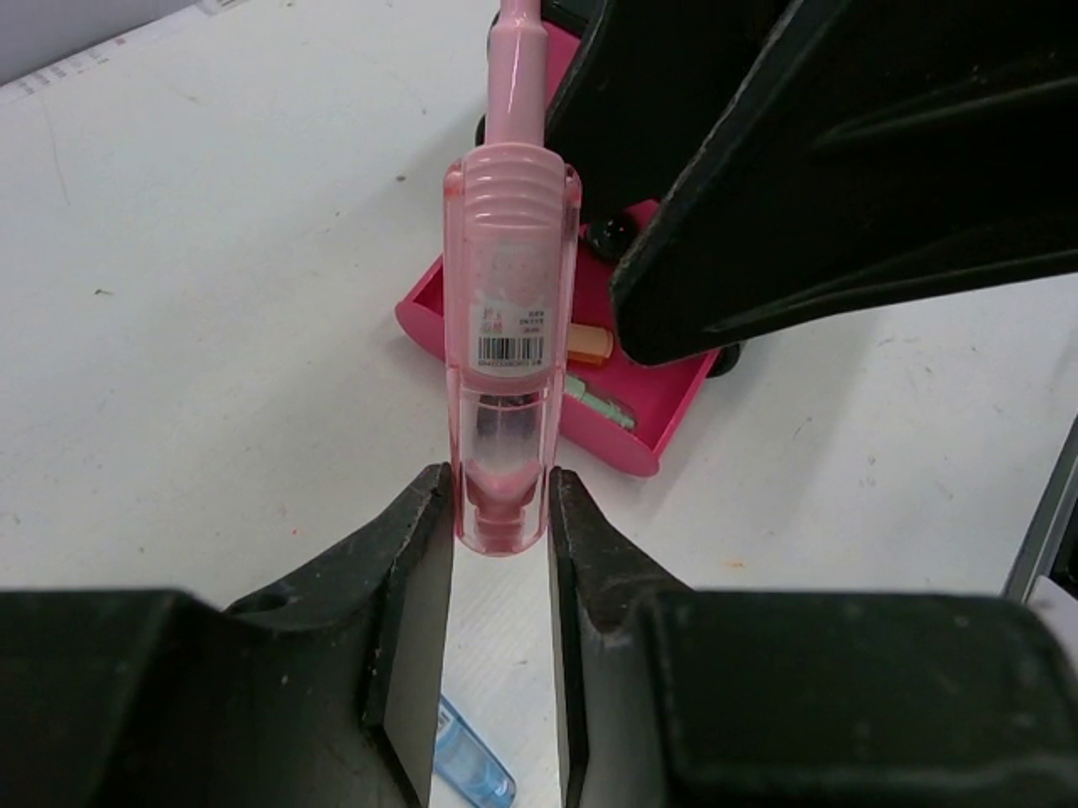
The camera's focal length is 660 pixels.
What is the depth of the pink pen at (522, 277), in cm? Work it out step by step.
Physical span ≈ 2.5 cm
Endpoints: (445, 276), (571, 278)
Apparent span = √((571 - 445)² + (278 - 276)²) = 126 px
Distance = focal length × physical span / apparent span = 660 × 2.5 / 126 = 13.1 cm
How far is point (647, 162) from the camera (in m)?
0.145
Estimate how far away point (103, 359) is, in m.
0.374
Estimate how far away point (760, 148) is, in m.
0.079
